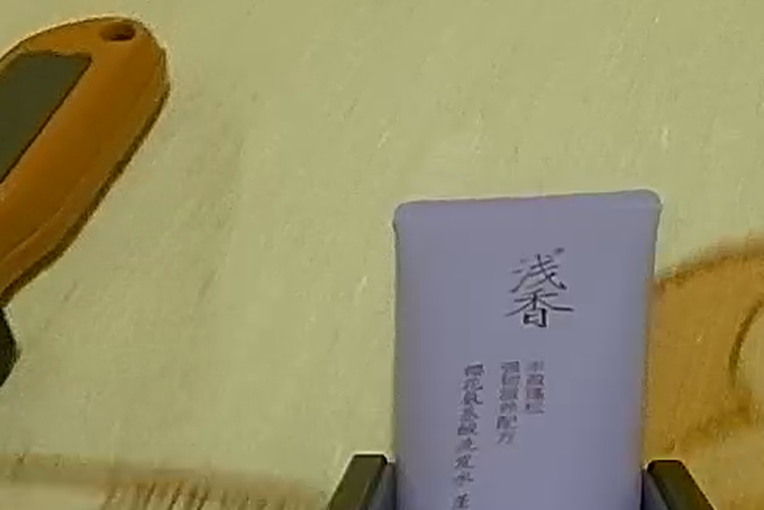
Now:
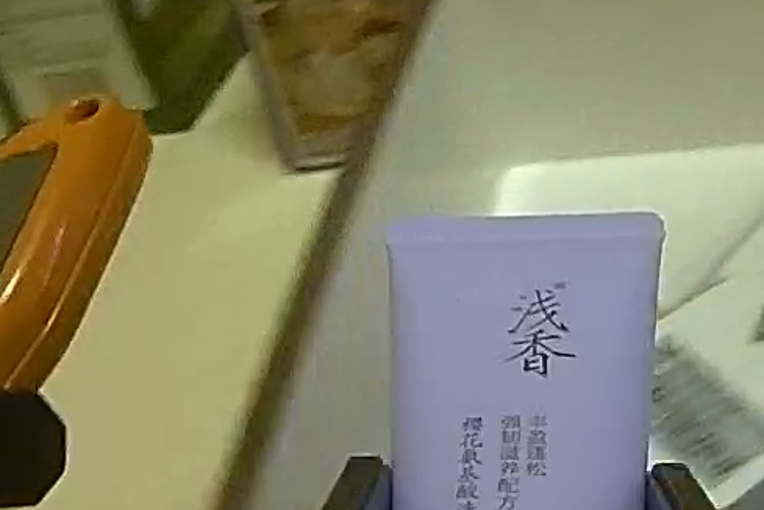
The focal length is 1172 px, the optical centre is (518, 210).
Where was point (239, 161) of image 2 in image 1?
out of view
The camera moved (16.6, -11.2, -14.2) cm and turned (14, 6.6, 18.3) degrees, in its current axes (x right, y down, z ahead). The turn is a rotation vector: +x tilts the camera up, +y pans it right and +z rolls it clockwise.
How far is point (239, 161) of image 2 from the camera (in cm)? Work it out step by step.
Match in image 1: out of view, so can't triangulate
Estimated depth ≈ 57.1 cm
